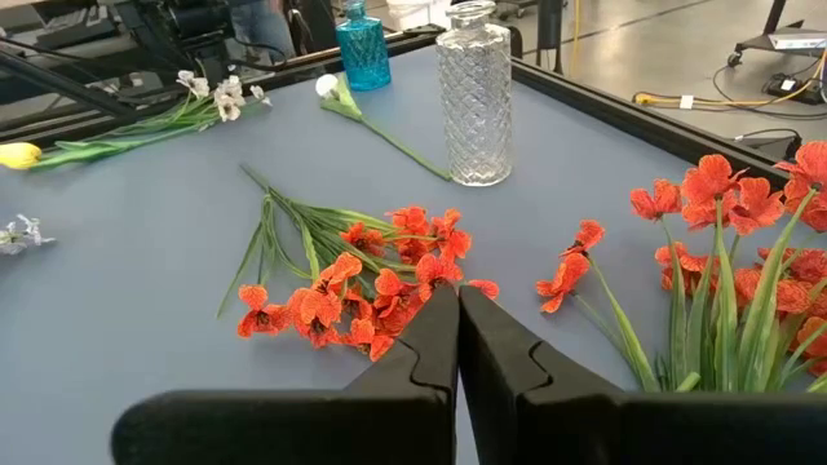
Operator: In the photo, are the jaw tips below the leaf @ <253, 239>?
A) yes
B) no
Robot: A
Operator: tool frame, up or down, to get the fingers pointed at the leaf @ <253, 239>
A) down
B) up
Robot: A
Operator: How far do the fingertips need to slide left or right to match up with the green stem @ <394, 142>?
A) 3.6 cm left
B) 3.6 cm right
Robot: A
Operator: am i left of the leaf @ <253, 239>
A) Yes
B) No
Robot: B
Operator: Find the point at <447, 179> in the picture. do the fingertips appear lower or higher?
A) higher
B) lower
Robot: B
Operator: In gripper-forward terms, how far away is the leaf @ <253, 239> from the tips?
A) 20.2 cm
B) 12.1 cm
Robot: A
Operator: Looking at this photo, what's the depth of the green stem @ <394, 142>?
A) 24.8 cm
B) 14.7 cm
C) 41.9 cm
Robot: C
